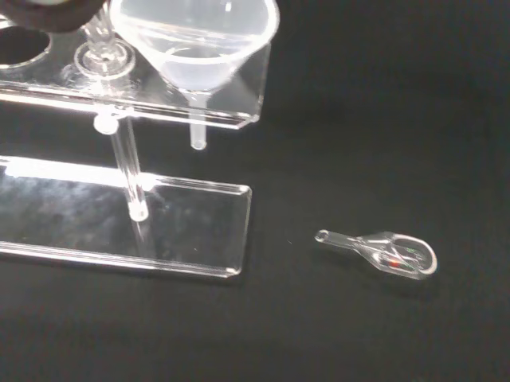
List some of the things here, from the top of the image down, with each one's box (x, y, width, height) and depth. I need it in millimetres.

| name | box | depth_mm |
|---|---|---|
| white plastic funnel | [111, 0, 168, 100] | 313 |
| clear acrylic rack | [0, 5, 270, 273] | 452 |
| small clear glass funnel | [316, 230, 121, 50] | 438 |

